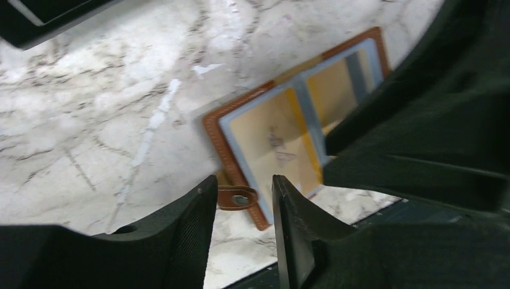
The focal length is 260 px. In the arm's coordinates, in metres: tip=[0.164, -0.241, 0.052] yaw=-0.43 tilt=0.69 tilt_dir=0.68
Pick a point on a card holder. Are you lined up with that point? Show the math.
Card holder: at (268, 129)
Spot straight below the gripper: (231, 164)
Error right in the image ≈ 0.028 m
Error up in the image ≈ 0.022 m
Image right, in the arm's axes = (cos(yaw), sin(yaw)) = (cos(-0.43), sin(-0.43)) = (0.909, -0.417)
Image up, in the arm's axes = (-sin(yaw), cos(yaw)) = (0.417, 0.909)
Move = error right · image right + error up · image up = 0.028 · (0.909, -0.417) + 0.022 · (0.417, 0.909) = (0.035, 0.008) m
New position = tip + move = (0.164, -0.241) + (0.035, 0.008) = (0.199, -0.233) m
Length of the move = √(0.035² + 0.008²) = 0.036 m
Lined up (within 0.02 m)? 0.036 ≥ 0.02, so no
